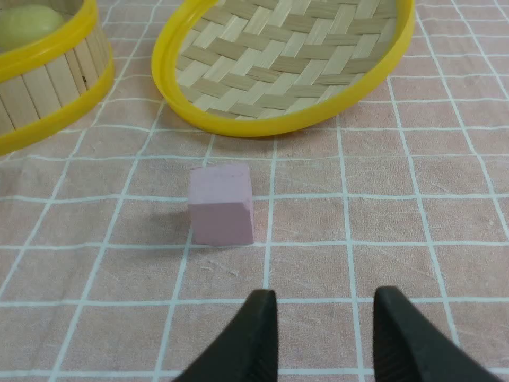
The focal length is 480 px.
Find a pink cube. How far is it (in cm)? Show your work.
Position in the image: (220, 203)
Edge pixels: (218, 165), (222, 245)
Size in the image = √((222 - 218)² + (245 - 165)²) = 80 px
Real size ≈ 4.8 cm
Depth = focal length · real size / size in the image = 480 · 4.8 / 80 = 28.8 cm
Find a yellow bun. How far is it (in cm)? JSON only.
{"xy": [26, 24], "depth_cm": 38.6}
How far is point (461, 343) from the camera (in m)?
0.238
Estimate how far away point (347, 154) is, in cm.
34.8
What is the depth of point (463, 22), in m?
0.512
